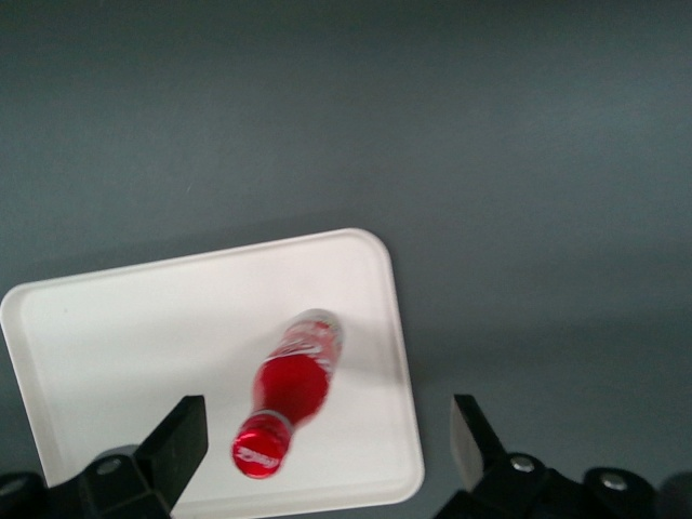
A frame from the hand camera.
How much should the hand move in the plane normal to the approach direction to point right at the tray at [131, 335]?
Left by 173 mm / down by 33 mm.
